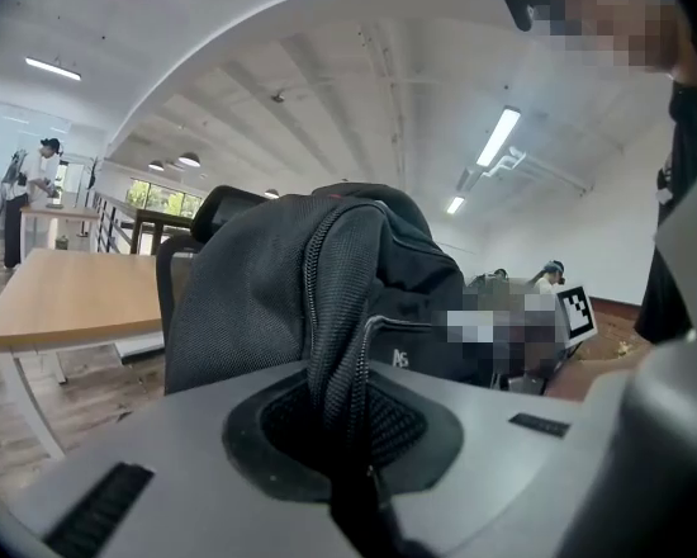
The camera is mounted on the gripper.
how far away is the surface at 261,100 from the surface at 349,122
Roughly is fine.
1.8m.
Tell me the distance between the surface at 321,107 and the surface at 243,151. Roughly is fine.
3.4m.
How far would I have to move to get from the surface at 226,128 to the surface at 413,109 in a straight line? Roughly is fine.
4.5m.
I need to know if the surface at 261,100 is closer than 1m to the camera.
No.
How far from the camera would you say the surface at 484,136 is? Roughly is fine.
2.2m.
quick q: the surface at 349,122 under 7m from the cam?
Yes.
camera to the surface at 243,151 distance pls
Roughly is fine.
4.7m.
